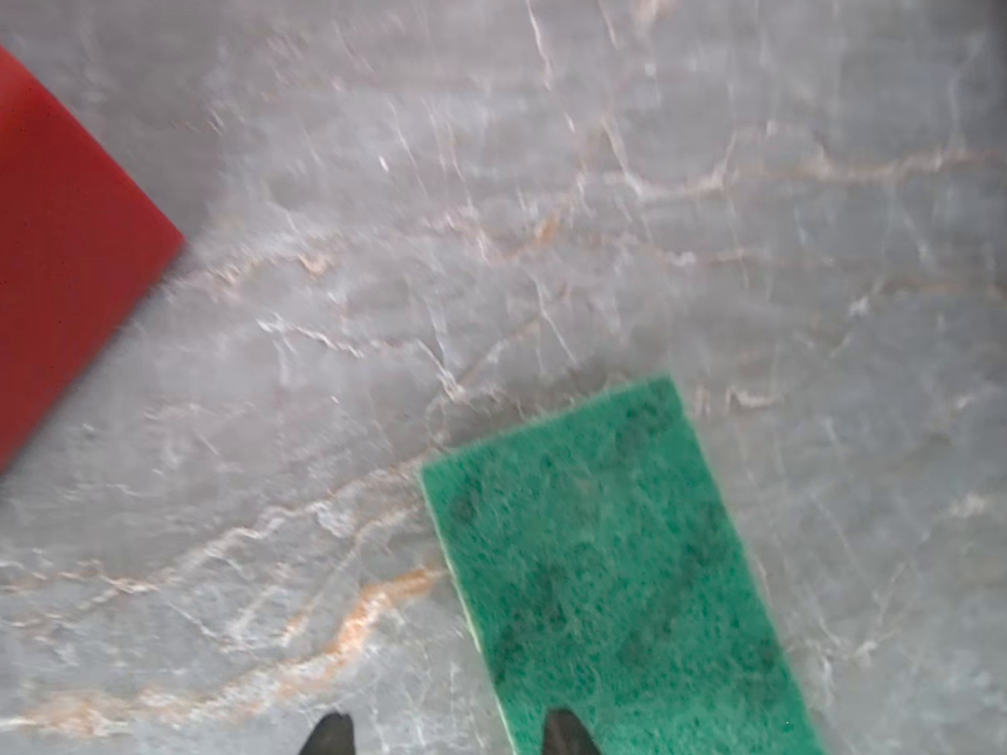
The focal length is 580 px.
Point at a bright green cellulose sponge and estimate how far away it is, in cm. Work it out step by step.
Pixel: (620, 625)
Edge pixels: (505, 720), (766, 614)
Span in pixels = sqrt((766 - 505)^2 + (720 - 614)^2) = 282 px
Actual span: about 6.7 cm
Distance = focal length * actual span / span in pixels = 580 * 6.7 / 282 = 13.8 cm
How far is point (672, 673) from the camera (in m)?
0.136
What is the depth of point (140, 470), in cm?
16.1
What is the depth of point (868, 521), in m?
0.162
